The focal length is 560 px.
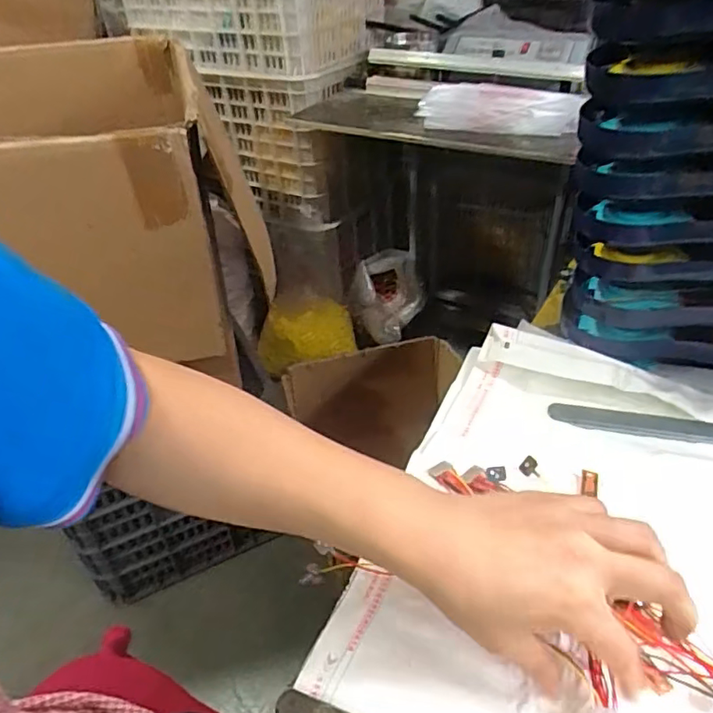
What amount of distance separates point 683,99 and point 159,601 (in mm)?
1194

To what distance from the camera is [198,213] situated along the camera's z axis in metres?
0.750

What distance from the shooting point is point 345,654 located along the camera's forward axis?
330mm

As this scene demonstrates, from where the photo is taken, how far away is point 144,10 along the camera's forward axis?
1345 millimetres

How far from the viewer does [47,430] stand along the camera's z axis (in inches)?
8.42

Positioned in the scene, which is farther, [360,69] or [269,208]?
[269,208]

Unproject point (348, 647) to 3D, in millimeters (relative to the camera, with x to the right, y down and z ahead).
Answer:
(-5, 172, 333)

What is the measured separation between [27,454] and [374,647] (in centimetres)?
22.9

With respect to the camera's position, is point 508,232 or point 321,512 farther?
point 508,232

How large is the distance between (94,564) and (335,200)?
1.066 meters

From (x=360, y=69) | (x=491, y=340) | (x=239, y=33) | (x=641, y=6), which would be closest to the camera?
(x=641, y=6)

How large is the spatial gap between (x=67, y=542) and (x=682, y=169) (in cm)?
107.3

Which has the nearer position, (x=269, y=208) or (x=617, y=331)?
(x=617, y=331)

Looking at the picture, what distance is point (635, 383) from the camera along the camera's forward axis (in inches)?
18.53

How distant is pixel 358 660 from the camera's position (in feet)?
1.077

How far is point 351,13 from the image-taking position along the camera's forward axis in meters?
1.578

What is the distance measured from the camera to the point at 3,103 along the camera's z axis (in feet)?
4.788

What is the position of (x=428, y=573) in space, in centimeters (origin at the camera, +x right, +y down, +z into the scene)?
(3.5, 10.6, 27.4)

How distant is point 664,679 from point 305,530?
20.6cm

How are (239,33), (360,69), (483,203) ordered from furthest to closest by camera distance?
1. (483,203)
2. (360,69)
3. (239,33)

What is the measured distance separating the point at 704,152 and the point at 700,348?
170 millimetres

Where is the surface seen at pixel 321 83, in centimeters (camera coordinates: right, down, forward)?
(-9.5, -73.1, 151.4)

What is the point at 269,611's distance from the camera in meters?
1.164
